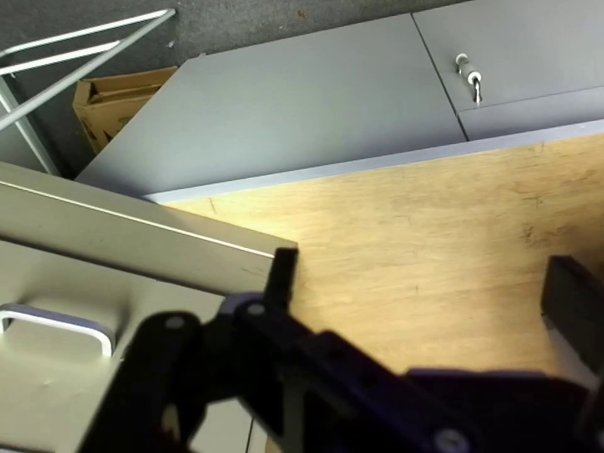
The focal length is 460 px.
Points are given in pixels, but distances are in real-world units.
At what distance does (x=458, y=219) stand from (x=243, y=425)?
328mm

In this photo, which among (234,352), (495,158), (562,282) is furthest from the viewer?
(495,158)

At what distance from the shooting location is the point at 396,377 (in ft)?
0.283

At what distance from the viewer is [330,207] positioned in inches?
21.21

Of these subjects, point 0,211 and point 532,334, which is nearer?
point 0,211

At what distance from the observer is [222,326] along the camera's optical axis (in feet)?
0.397

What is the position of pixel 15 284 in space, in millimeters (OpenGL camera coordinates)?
(-253, -52, -421)

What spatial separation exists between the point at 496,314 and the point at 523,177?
0.213 meters

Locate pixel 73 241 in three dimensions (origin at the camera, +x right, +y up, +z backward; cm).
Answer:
(-22.8, -1.6, -47.6)

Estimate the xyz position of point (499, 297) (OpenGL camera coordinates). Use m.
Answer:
(0.263, -0.095, -0.602)

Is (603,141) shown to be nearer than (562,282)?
No

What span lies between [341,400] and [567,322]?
9.6cm

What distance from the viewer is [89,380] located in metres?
0.372

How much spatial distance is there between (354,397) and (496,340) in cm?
63.9

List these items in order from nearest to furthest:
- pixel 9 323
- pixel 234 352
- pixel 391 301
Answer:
pixel 234 352, pixel 9 323, pixel 391 301

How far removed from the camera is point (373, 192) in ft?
1.717

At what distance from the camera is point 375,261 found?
579mm

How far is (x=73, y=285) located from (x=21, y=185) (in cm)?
15.3

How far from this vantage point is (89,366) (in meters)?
0.380

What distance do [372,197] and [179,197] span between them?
0.221 m

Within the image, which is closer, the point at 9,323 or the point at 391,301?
the point at 9,323

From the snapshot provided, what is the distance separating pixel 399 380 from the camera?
0.279 feet

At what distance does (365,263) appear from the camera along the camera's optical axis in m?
0.583
